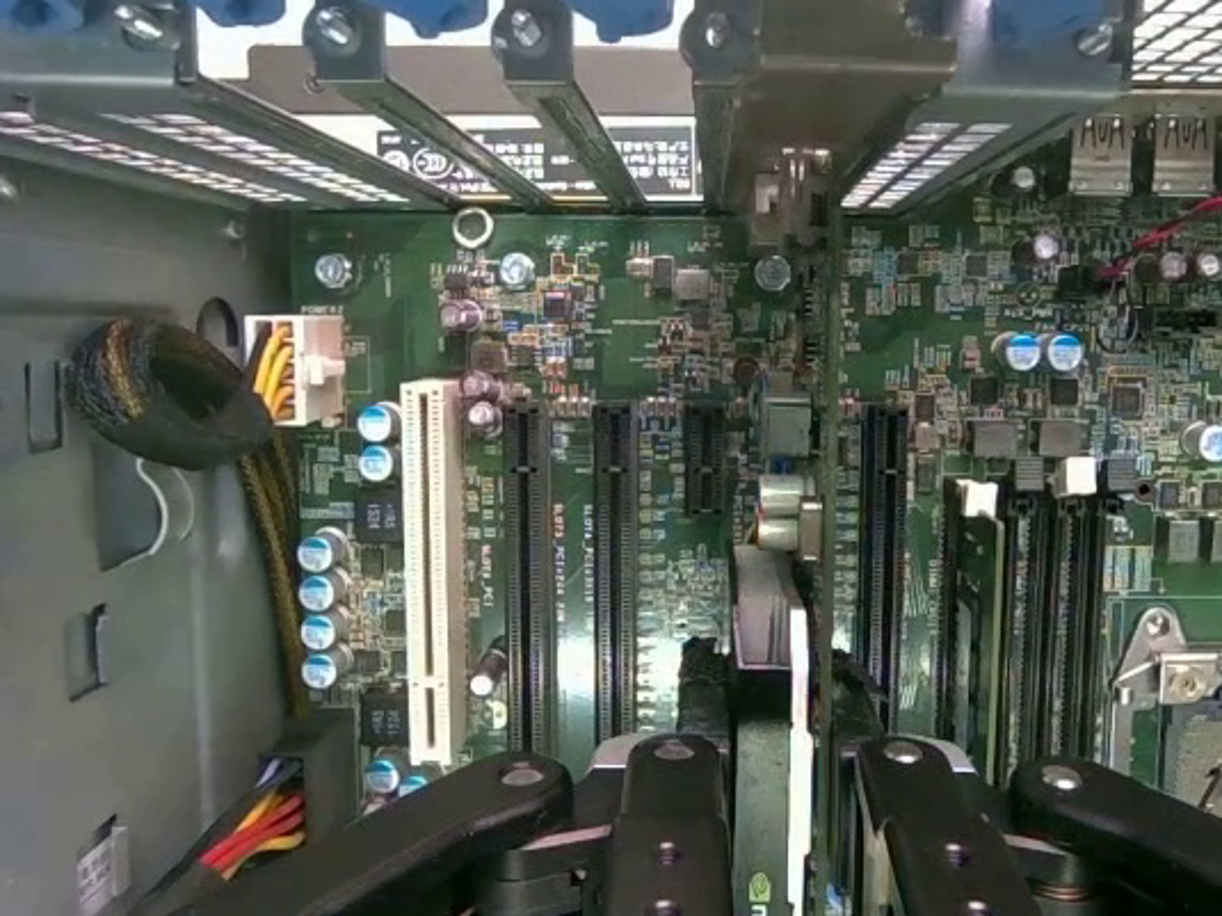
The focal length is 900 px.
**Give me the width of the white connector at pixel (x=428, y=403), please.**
13 millimeters

